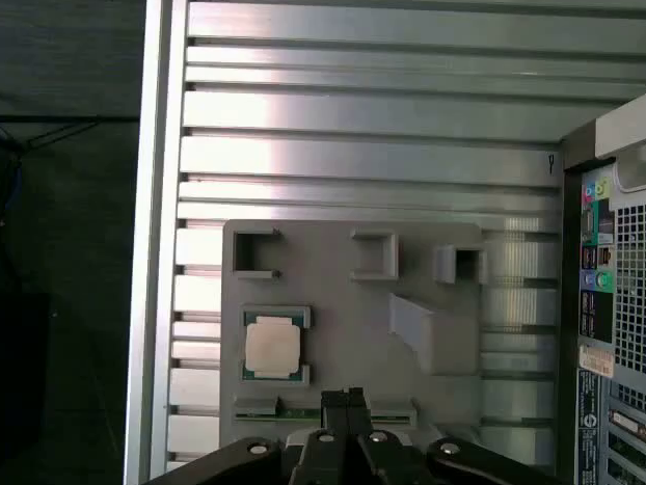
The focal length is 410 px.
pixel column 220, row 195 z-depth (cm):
35.6
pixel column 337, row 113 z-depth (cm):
35.8
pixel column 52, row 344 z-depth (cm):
117.3
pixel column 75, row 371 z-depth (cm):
116.9
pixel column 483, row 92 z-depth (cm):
36.0
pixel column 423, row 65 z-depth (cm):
36.1
